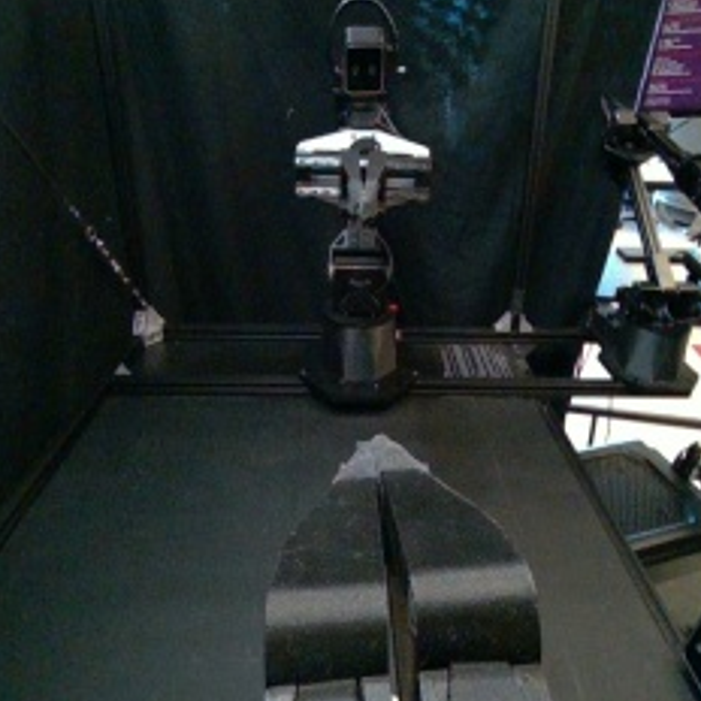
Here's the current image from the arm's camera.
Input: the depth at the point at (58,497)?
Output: Roughly 705 mm.
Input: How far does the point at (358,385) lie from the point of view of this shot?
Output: Maybe 851 mm.
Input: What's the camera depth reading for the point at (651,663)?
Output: The point at (651,663) sits about 464 mm away.
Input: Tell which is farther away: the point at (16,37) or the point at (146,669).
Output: The point at (16,37), it's more distant.
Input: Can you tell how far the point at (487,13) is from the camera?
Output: About 933 mm from the camera.
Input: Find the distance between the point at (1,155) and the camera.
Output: Approximately 686 mm.
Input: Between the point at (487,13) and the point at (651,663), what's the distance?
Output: Approximately 874 mm.
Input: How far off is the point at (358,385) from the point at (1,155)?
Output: It's about 598 mm.
